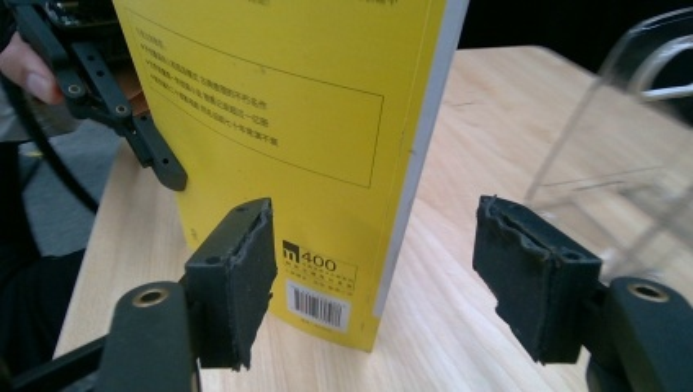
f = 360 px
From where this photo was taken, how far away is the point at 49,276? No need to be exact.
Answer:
31 centimeters
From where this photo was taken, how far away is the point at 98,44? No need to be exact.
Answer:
20 centimeters
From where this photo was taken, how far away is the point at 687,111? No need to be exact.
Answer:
26 centimeters
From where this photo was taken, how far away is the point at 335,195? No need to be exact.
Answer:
14 centimeters
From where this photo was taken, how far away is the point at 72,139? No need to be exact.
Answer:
125 centimeters
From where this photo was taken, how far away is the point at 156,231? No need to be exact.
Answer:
25 centimeters
